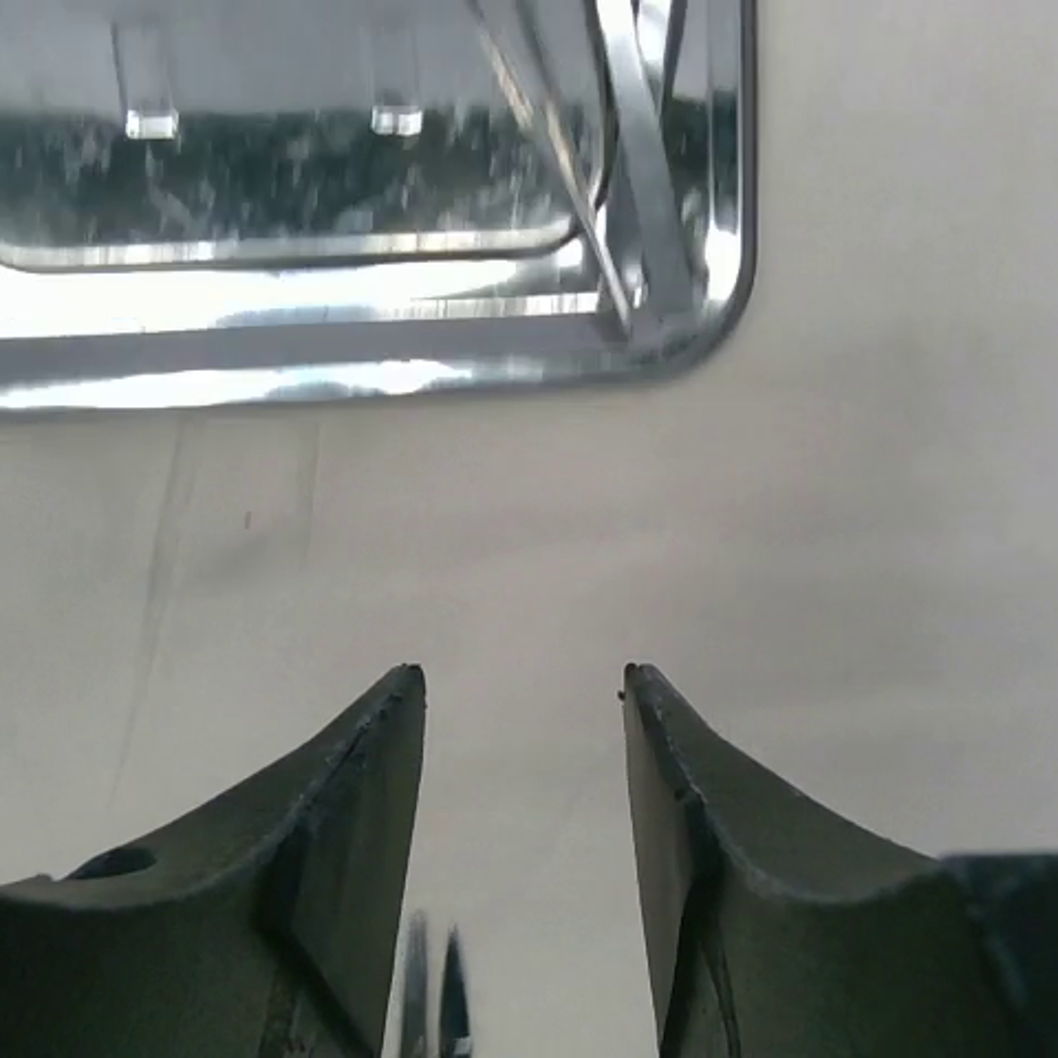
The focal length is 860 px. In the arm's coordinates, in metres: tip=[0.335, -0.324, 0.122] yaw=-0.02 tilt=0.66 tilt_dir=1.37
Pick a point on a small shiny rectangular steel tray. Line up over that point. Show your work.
Small shiny rectangular steel tray: pixel (170, 203)
Going straight down, the gripper lands at: (492, 554)
Offset right in the image ≈ -0.080 m
Offset up in the image ≈ 0.093 m
Image right, in the arm's axes = (cos(yaw), sin(yaw)) = (cos(-0.02), sin(-0.02)) = (1.000, -0.020)
Image up, in the arm's axes = (-sin(yaw), cos(yaw)) = (0.020, 1.000)
Move = offset right × image right + offset up × image up = -0.080 × (1.000, -0.020) + 0.093 × (0.020, 1.000) = (-0.078, 0.095) m
Target = tip + move = (0.335, -0.324) + (-0.078, 0.095) = (0.257, -0.229) m
Length of the move = √((-0.078)² + 0.095²) = 0.123 m
Lined up to begin with (within 0.02 m)? 0.123 ≥ 0.02, so no
